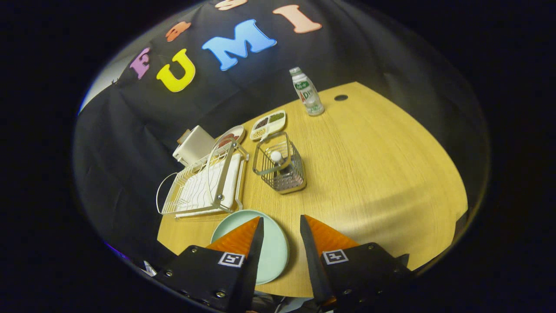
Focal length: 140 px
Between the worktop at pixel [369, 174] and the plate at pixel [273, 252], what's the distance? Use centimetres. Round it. around 23 cm
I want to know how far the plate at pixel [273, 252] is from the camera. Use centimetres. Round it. around 20 cm
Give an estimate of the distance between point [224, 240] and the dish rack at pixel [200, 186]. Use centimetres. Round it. around 47 cm
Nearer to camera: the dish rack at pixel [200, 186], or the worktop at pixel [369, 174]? the worktop
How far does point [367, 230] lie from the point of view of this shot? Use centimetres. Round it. around 16 cm
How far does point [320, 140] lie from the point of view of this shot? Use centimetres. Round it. around 34 cm
